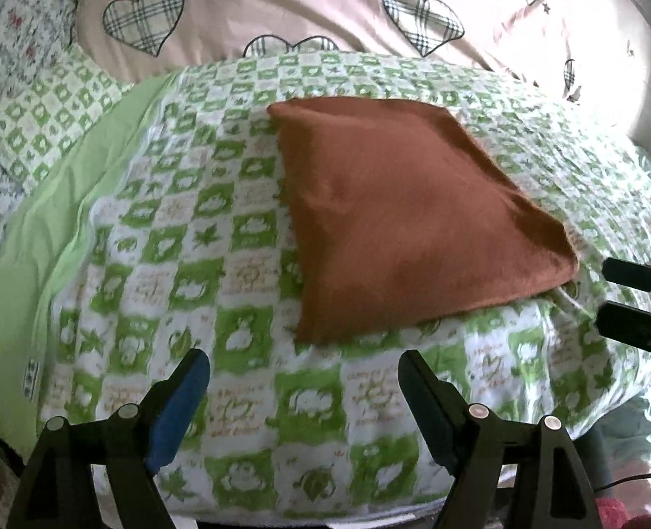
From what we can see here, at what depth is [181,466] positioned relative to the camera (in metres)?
0.116

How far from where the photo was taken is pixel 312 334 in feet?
0.519

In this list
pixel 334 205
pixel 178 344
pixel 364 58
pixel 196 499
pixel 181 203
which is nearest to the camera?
pixel 196 499

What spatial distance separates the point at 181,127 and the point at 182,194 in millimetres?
168

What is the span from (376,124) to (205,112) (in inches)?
10.45

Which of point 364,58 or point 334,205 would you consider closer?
point 334,205

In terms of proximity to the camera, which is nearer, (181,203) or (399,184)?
(399,184)

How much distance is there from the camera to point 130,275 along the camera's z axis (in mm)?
192

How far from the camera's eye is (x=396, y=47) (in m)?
0.493

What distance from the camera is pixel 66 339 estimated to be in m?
0.148

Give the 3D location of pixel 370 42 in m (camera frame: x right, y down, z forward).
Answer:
(0.109, -0.484, 0.481)

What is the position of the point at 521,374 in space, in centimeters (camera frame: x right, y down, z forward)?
(14.0, 7.4, 15.5)

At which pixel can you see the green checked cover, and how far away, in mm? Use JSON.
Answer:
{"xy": [198, 243], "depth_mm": 221}

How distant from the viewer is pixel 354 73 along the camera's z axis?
17.39 inches

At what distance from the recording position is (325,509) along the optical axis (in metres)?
0.115

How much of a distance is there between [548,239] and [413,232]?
0.137 metres

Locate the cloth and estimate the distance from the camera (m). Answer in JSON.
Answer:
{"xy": [407, 215], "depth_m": 0.195}

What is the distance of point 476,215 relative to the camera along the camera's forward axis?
20.4 cm

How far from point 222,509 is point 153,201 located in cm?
28.2
